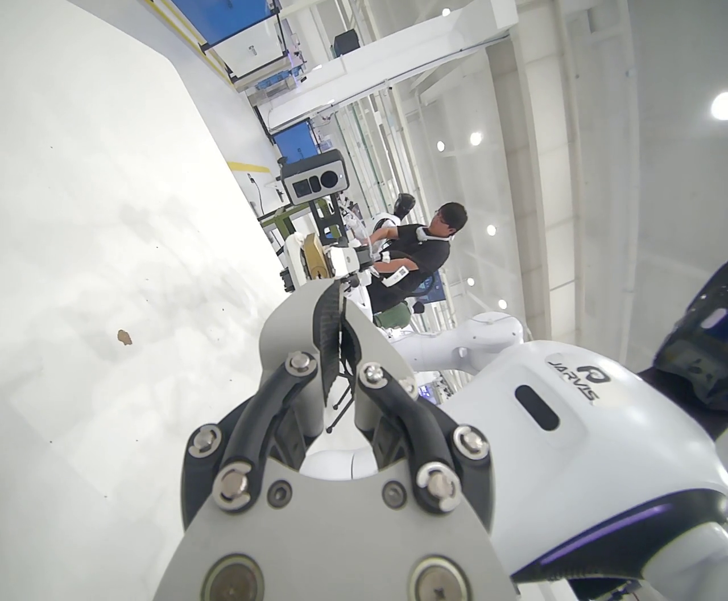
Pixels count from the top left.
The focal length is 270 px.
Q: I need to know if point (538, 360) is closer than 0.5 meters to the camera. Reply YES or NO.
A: YES
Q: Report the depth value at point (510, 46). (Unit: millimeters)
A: That's 2952 millimeters.
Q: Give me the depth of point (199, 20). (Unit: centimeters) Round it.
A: I'd estimate 280 centimeters.
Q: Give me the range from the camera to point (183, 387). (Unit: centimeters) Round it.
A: 26 centimeters.
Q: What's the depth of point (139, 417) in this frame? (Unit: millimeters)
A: Estimated at 205 millimeters.
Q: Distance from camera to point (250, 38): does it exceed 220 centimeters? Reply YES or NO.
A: YES
